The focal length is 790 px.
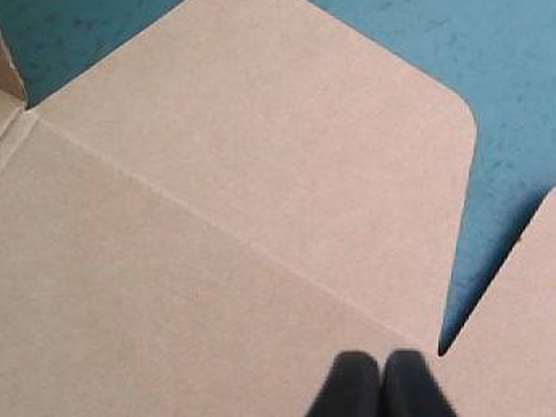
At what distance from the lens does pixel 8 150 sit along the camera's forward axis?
31.2 cm

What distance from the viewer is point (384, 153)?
32.3 centimetres

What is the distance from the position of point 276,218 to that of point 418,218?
0.189 feet

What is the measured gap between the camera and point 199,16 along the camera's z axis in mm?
325

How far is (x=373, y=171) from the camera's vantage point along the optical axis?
321 mm

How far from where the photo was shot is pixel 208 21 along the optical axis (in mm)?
325

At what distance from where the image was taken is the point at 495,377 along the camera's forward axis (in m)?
0.31

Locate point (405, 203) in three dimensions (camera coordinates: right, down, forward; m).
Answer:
(0.052, -0.002, 0.320)

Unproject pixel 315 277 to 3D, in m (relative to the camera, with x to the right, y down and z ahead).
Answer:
(0.015, 0.027, 0.313)

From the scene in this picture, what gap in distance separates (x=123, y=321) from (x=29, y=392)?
0.04 meters

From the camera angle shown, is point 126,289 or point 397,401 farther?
point 126,289

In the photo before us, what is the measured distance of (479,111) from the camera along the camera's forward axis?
0.33m

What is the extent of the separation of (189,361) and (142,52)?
0.399ft

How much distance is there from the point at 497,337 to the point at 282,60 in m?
0.14

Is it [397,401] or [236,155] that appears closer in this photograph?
[397,401]

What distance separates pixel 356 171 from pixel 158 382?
111 mm

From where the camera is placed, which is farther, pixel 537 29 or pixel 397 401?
pixel 537 29

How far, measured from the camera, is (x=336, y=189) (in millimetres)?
319

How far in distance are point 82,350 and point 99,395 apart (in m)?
0.02

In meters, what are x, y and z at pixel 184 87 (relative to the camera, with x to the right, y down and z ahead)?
(-0.037, -0.048, 0.321)

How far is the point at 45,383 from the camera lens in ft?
0.99
